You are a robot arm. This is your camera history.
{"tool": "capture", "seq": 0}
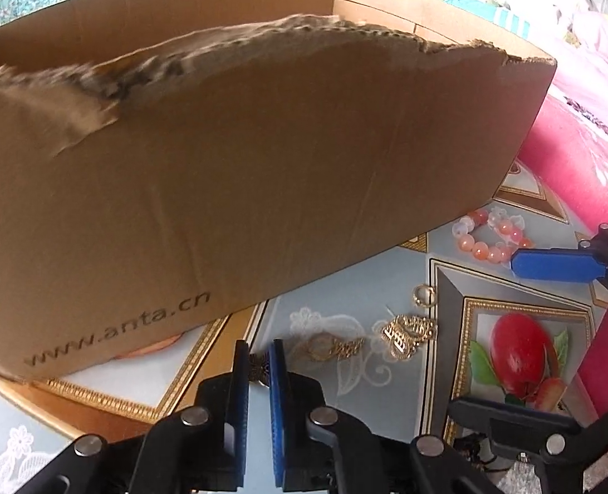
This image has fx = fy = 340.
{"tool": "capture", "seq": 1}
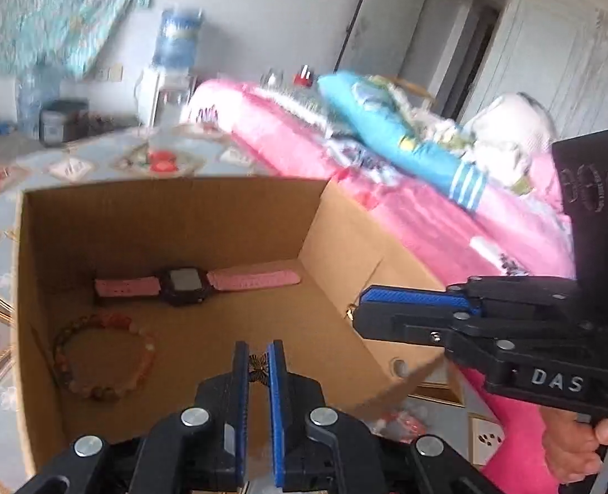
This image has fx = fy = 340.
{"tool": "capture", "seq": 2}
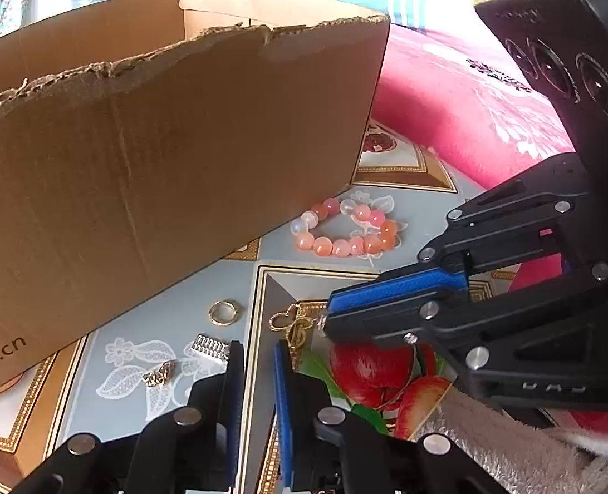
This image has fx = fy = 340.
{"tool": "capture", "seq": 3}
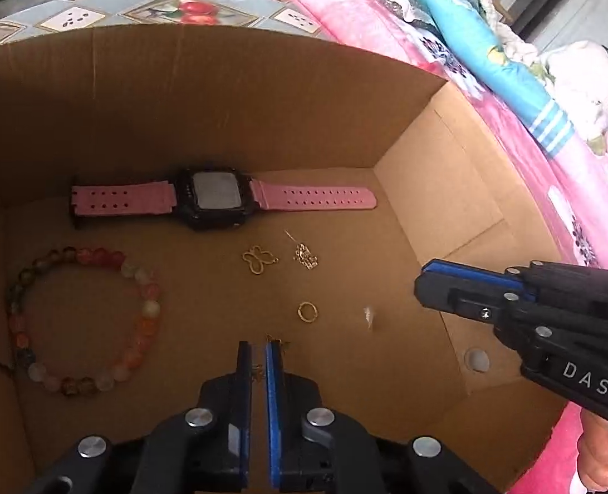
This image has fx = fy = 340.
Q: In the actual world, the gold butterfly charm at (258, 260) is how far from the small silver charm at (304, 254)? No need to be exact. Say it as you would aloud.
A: three centimetres
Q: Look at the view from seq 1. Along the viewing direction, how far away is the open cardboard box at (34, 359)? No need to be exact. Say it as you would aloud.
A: fourteen centimetres
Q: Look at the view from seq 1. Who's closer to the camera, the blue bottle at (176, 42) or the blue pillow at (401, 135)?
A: the blue pillow
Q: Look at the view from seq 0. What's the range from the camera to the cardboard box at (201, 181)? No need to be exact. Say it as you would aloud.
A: eight centimetres
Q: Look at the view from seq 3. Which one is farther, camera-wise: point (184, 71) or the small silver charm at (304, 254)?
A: the small silver charm at (304, 254)
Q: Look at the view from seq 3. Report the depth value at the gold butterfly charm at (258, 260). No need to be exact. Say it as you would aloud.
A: twenty-one centimetres
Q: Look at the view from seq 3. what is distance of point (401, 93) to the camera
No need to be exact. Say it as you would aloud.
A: twenty-two centimetres
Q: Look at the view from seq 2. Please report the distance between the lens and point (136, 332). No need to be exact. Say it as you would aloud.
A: thirteen centimetres
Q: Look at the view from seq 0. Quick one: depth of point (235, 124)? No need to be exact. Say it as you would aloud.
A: seven centimetres
